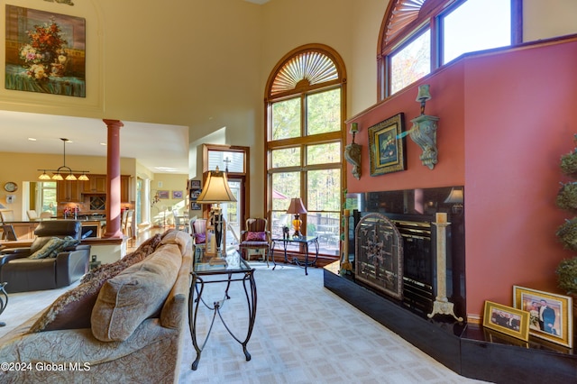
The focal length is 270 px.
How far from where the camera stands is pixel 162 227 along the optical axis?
1277 centimetres

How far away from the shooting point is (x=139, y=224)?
11.4 metres

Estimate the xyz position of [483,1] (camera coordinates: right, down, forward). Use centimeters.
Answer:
(215, -210, 295)

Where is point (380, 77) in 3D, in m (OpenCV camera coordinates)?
(1.50, -1.89, 4.40)

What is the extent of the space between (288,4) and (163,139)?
4.22 m

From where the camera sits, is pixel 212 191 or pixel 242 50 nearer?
pixel 212 191

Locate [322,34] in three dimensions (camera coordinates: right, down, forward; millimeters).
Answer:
(684, -3185, 5430)

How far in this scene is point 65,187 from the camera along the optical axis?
27.9 ft

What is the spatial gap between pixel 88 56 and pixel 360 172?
5383 mm

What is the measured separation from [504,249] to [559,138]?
3.20 feet

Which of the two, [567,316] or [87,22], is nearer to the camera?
[567,316]

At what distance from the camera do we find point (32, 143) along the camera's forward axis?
703 centimetres

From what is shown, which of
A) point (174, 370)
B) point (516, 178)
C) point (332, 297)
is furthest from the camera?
point (332, 297)

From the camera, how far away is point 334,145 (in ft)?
17.5

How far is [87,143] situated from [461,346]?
28.2ft

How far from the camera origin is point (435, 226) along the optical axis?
2.50m

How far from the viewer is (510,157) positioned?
7.23ft

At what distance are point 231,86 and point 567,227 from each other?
19.0ft

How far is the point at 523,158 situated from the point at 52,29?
7.18 metres

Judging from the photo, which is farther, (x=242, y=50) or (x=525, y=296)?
(x=242, y=50)

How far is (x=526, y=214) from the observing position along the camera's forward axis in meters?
2.18

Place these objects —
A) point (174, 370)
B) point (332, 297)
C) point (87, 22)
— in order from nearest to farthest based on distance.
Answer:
point (174, 370) → point (332, 297) → point (87, 22)

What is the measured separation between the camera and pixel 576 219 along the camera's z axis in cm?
193
